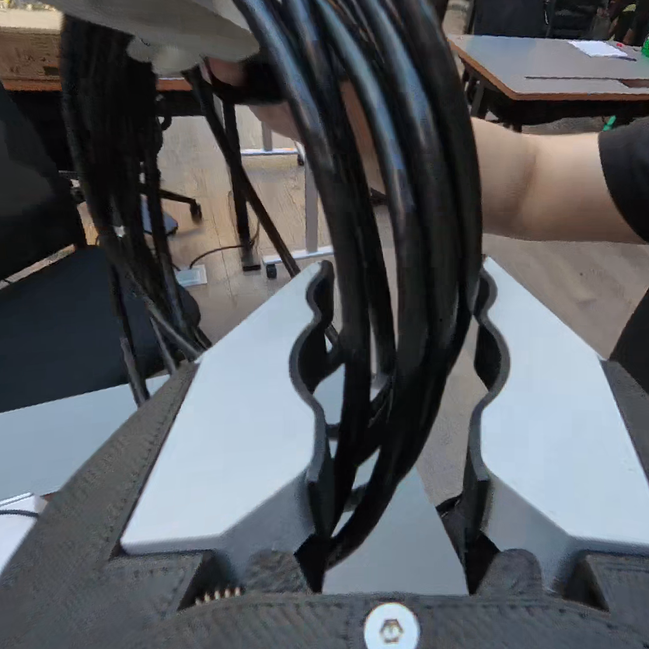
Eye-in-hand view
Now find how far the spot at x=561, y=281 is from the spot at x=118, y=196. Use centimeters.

233.6

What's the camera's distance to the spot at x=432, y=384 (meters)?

0.115

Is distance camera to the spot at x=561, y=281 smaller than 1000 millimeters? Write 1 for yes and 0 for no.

0

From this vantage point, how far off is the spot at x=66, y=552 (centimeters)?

7.0

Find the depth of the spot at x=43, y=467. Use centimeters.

76.5

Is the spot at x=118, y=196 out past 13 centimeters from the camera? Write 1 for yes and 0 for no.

1

